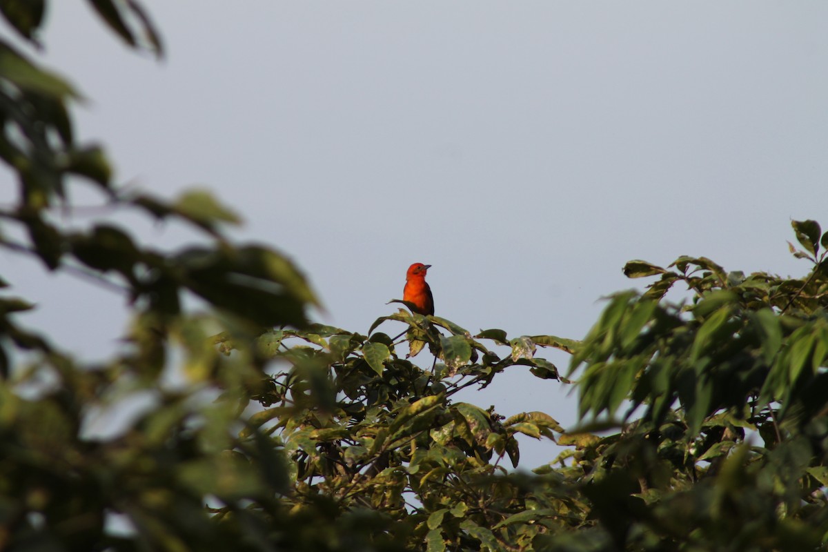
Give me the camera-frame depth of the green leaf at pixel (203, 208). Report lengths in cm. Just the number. 171.3
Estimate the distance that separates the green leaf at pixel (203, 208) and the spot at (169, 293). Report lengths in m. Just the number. 0.111
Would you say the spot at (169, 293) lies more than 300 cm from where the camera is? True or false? false
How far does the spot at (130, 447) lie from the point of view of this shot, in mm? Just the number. 1707
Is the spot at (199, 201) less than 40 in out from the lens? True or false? false
